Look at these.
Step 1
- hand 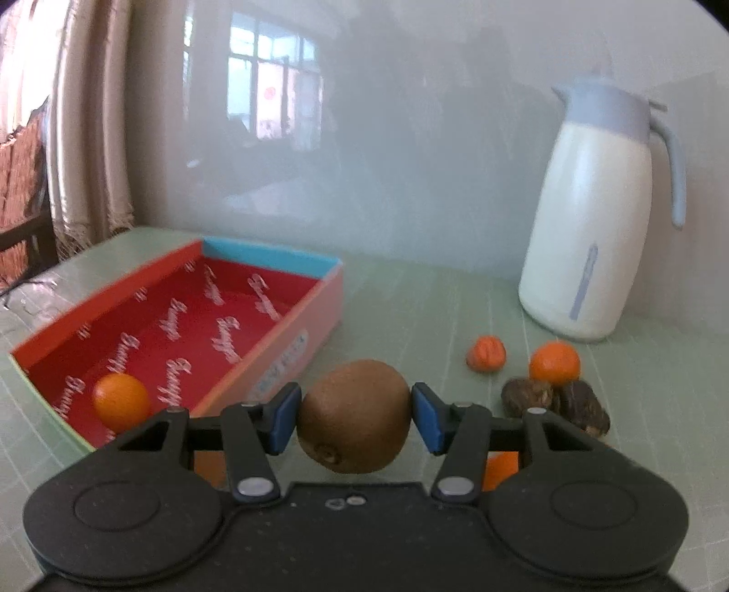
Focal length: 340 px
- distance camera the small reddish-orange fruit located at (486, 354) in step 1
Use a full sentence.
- The camera sees the small reddish-orange fruit located at (486, 354) in step 1 at a depth of 9.8 in.
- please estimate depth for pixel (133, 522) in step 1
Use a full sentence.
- Pixel (133, 522) in step 1 appears at a camera distance of 1.6 in.
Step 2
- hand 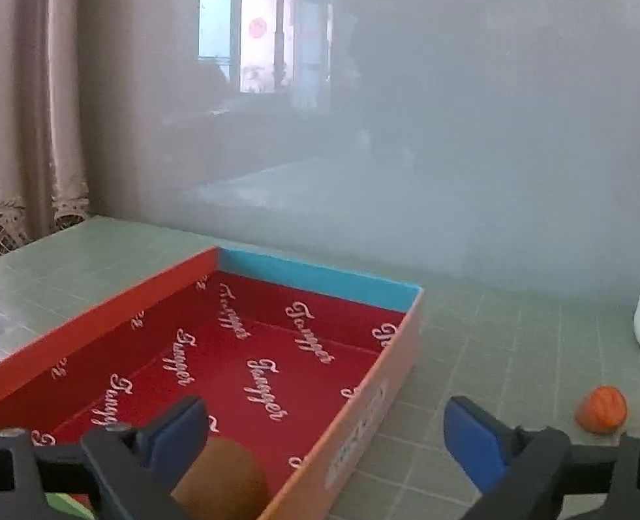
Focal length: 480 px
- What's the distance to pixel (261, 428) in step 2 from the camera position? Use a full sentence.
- Looking through the camera, pixel (261, 428) in step 2 is about 10.2 in away.
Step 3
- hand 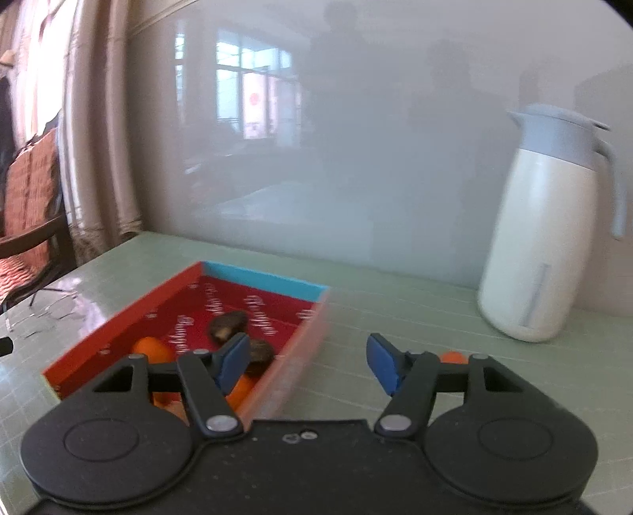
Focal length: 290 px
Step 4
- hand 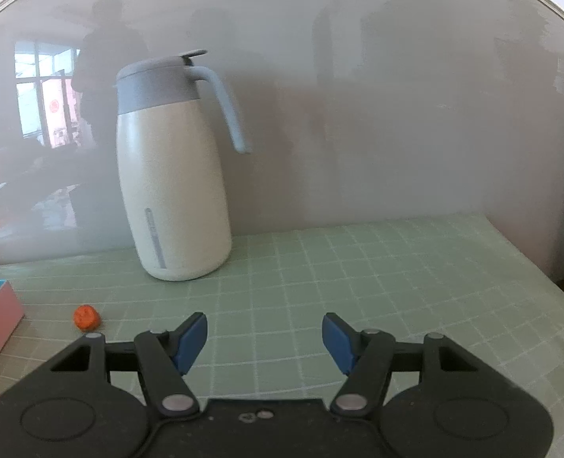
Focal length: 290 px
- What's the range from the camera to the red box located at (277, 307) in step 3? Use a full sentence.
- From the lens, the red box located at (277, 307) in step 3 is about 12.7 in away.
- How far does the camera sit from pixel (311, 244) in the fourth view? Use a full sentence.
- Measured from the camera, pixel (311, 244) in the fourth view is 16.1 in away.
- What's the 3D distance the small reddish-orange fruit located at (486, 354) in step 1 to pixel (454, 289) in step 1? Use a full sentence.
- The direct distance between the small reddish-orange fruit located at (486, 354) in step 1 and pixel (454, 289) in step 1 works out to 5.8 in.
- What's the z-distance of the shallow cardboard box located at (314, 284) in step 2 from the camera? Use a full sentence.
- The depth at the shallow cardboard box located at (314, 284) in step 2 is 13.6 in.
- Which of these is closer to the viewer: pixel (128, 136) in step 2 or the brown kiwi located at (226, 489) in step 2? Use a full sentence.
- Out of pixel (128, 136) in step 2 and the brown kiwi located at (226, 489) in step 2, closest to the camera is the brown kiwi located at (226, 489) in step 2.
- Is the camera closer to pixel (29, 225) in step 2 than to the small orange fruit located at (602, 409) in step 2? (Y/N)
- N
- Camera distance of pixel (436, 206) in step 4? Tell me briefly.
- Pixel (436, 206) in step 4 sits 18.7 in from the camera.
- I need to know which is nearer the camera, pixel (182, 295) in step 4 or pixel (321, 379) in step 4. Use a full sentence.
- Checking pixel (182, 295) in step 4 against pixel (321, 379) in step 4, the one with less depth is pixel (321, 379) in step 4.
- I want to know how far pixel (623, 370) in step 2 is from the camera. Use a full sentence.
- The camera is separated from pixel (623, 370) in step 2 by 12.3 in.
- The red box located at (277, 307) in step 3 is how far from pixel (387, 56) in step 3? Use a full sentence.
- A string stretched from pixel (387, 56) in step 3 to the red box located at (277, 307) in step 3 would measure 14.5 in.
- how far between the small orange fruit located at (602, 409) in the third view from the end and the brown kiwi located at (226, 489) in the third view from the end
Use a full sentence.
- Measured point to point, the small orange fruit located at (602, 409) in the third view from the end and the brown kiwi located at (226, 489) in the third view from the end are 8.7 in apart.
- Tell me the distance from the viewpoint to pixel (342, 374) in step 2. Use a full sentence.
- Looking through the camera, pixel (342, 374) in step 2 is about 12.3 in away.
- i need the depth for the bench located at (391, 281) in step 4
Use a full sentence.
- The bench located at (391, 281) in step 4 has a depth from the camera of 12.7 in.
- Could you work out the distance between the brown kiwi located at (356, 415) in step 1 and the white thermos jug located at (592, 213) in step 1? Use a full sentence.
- The straight-line distance between the brown kiwi located at (356, 415) in step 1 and the white thermos jug located at (592, 213) in step 1 is 11.1 in.
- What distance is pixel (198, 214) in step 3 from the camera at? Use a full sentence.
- Pixel (198, 214) in step 3 appears at a camera distance of 23.2 in.
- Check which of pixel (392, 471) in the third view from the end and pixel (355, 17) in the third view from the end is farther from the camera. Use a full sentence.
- Comparing pixel (355, 17) in the third view from the end and pixel (392, 471) in the third view from the end, the more distant object is pixel (355, 17) in the third view from the end.
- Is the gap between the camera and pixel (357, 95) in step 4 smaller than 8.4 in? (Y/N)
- N
